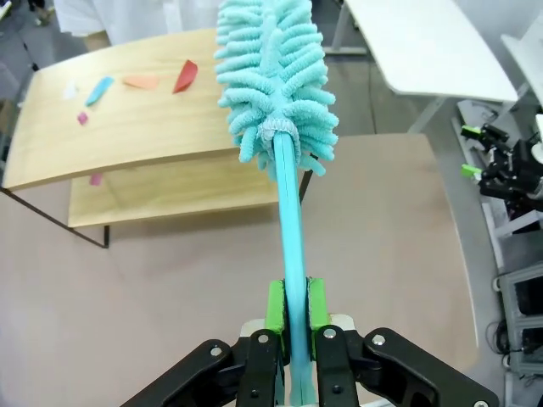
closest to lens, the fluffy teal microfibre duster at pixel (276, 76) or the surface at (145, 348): fluffy teal microfibre duster at pixel (276, 76)
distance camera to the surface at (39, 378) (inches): 18.8
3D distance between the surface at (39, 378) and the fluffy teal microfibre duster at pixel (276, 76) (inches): 31.1
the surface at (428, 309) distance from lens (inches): 23.2
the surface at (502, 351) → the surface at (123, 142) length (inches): 79.1
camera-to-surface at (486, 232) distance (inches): 61.4
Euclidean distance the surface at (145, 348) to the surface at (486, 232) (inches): 72.7
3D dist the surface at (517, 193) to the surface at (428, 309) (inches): 12.2
